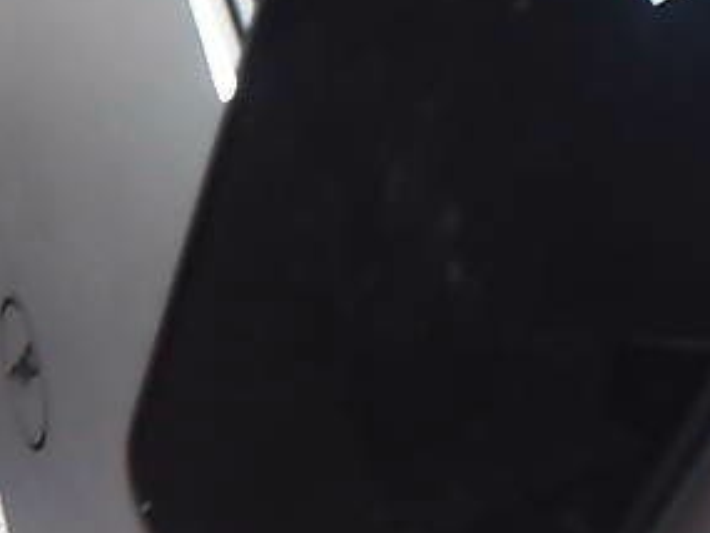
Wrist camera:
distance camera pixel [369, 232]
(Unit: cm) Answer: 13.4
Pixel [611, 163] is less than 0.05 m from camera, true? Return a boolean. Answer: False
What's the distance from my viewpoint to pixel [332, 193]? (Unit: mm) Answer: 139
